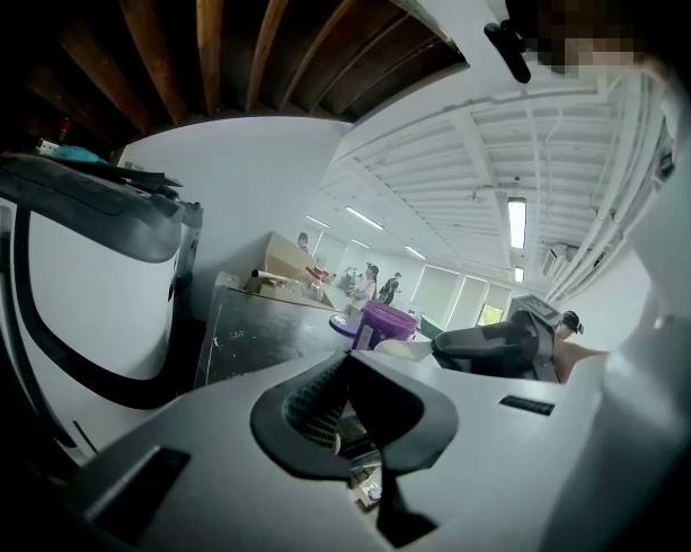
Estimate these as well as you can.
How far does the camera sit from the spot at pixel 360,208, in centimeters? Roughly 419.3 cm.
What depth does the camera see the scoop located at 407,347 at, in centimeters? The scoop located at 407,347 sits about 18.6 cm away.
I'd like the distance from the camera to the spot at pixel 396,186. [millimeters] I'd estimate 2614 mm.
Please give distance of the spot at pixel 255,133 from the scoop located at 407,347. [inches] approx 67.4 in
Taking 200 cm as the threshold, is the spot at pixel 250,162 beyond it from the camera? no
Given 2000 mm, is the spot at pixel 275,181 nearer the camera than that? yes
